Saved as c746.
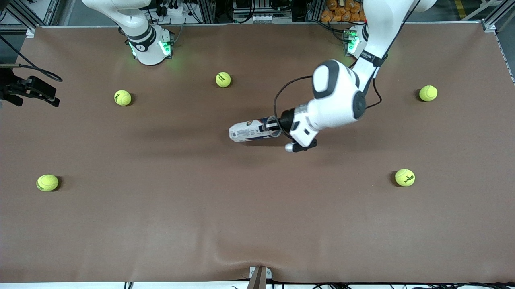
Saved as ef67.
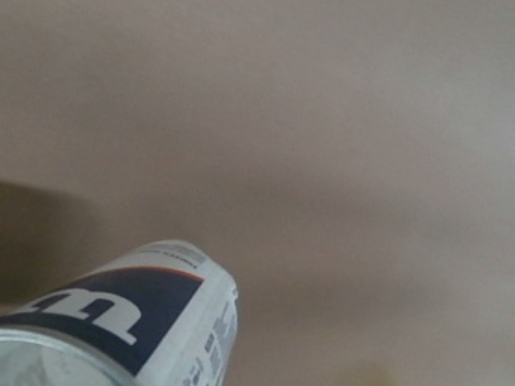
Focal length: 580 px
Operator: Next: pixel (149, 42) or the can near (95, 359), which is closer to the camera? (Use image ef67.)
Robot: The can near (95, 359), by the look of it.
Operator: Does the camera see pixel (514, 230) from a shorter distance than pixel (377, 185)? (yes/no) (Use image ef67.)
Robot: no
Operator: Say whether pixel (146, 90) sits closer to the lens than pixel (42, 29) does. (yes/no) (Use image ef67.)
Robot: no
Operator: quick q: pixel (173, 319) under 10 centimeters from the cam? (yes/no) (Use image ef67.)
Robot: no
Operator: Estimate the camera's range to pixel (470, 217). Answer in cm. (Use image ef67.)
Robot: It's roughly 68.7 centimeters from the lens.
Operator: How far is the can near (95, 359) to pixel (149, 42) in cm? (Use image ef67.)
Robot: 24.8 centimeters or so.
